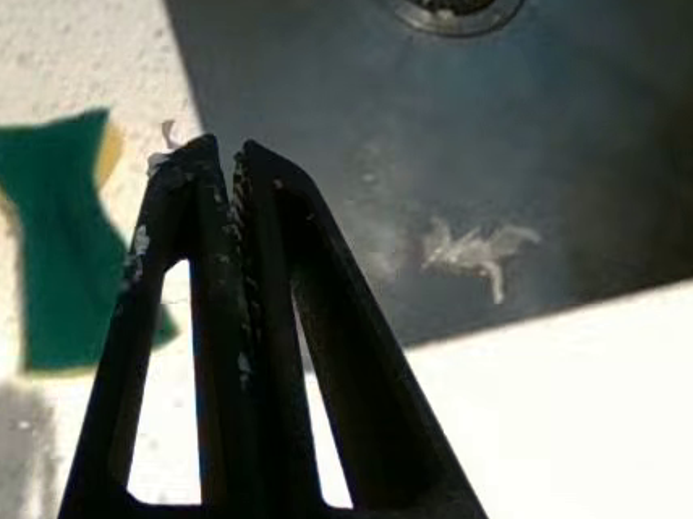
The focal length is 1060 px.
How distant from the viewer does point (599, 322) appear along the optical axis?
1.373 ft

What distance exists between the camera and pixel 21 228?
0.366 metres

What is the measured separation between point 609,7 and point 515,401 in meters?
0.440

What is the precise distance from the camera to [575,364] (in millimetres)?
410

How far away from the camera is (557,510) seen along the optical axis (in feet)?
1.286

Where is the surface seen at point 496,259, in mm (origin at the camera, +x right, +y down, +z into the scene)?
(85, 0, 671)

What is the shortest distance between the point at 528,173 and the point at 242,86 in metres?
0.190

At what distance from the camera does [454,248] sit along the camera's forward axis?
0.666 m

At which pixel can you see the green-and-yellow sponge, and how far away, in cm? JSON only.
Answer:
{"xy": [63, 253], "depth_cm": 35.9}

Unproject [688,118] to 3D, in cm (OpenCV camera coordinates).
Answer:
(21.6, -9.3, 74.3)

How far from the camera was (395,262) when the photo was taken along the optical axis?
65.1 centimetres

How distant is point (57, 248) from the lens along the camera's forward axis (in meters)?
0.359

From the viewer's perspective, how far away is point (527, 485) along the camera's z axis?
0.392m
